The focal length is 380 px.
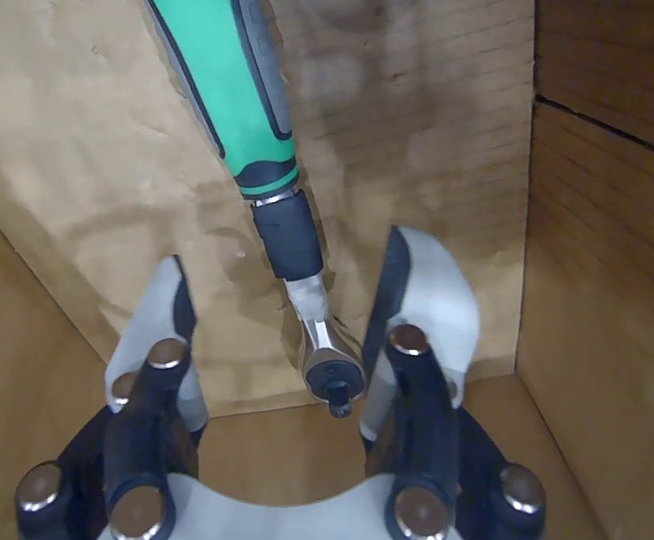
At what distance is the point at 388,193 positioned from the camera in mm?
151

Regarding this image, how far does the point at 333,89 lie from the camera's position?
12.7 centimetres

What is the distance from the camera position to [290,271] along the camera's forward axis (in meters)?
0.145

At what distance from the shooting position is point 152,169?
143 millimetres

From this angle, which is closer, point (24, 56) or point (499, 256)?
point (24, 56)

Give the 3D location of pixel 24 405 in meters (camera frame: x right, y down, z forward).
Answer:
(-0.128, 0.059, 0.153)

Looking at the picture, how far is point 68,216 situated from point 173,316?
96 mm

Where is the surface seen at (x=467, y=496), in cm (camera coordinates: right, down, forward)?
(2.5, 4.1, 7.3)

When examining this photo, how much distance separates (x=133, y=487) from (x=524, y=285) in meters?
0.170

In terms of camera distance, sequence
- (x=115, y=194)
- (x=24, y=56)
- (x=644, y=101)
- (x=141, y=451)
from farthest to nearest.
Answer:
(x=115, y=194), (x=24, y=56), (x=644, y=101), (x=141, y=451)

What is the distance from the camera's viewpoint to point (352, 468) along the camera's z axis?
0.193 meters

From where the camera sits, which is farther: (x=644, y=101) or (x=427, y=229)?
(x=427, y=229)

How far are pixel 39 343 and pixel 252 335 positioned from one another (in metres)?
0.098

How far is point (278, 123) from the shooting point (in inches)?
4.40

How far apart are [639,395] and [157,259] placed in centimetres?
18.5

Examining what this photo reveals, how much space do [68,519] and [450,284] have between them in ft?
0.308

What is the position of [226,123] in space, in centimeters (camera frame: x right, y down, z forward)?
(-3.0, -4.2, 10.8)

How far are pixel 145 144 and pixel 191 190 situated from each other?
0.025 metres

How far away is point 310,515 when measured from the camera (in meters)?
0.060

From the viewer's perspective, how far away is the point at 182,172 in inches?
5.70

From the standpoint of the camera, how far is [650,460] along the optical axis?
0.396 feet

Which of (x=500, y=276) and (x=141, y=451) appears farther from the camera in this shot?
(x=500, y=276)

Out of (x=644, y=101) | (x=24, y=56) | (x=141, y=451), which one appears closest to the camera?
(x=141, y=451)
